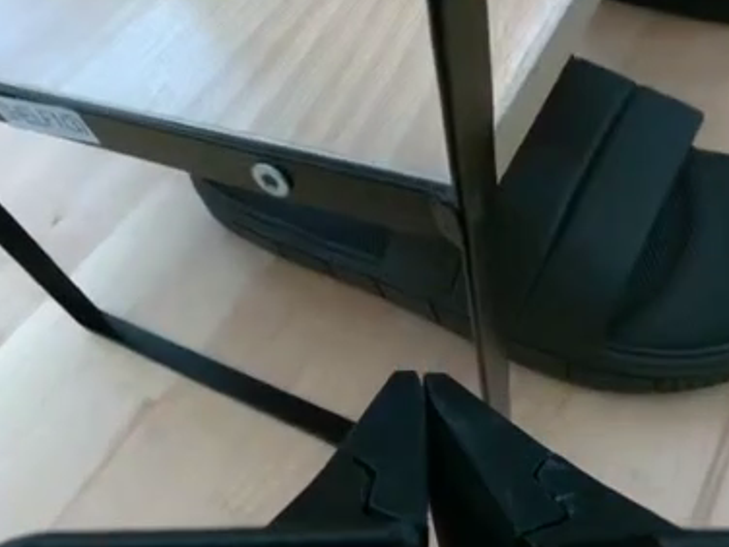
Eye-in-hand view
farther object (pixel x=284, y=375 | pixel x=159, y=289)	pixel x=159, y=289
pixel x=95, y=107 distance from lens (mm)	126
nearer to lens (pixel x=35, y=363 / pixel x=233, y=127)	pixel x=233, y=127
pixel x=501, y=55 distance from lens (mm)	108
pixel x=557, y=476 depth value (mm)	69
